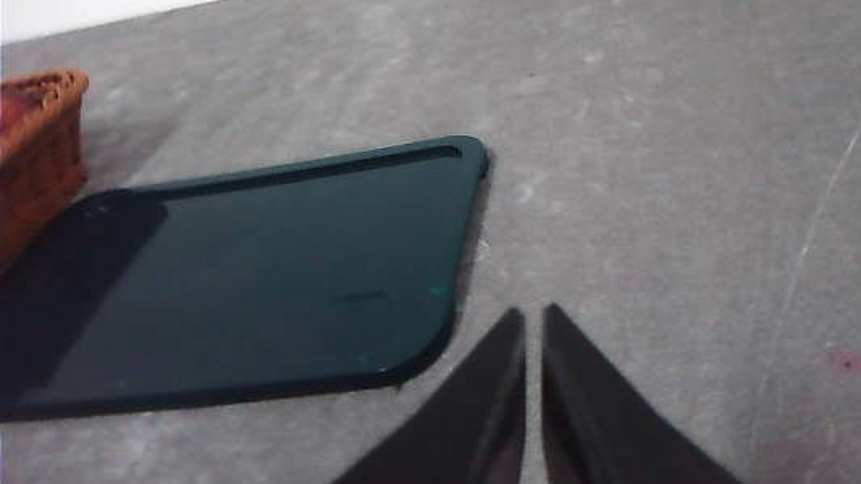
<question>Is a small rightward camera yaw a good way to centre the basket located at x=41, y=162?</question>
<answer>no</answer>
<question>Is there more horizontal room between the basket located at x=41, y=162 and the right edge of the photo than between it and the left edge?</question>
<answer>yes</answer>
